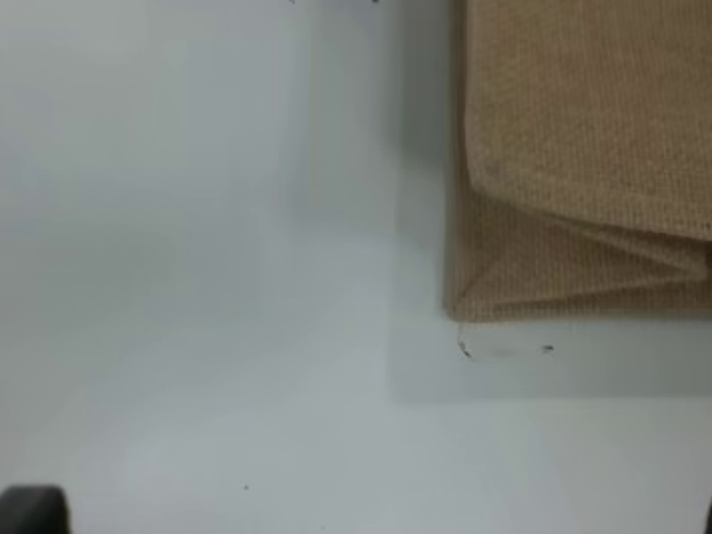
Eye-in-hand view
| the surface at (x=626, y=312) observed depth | 39 centimetres |
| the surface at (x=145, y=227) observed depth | 41 centimetres |
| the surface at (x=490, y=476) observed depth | 37 centimetres |
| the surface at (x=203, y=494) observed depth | 36 centimetres |
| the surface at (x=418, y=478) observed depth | 37 centimetres |
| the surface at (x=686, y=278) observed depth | 37 centimetres |
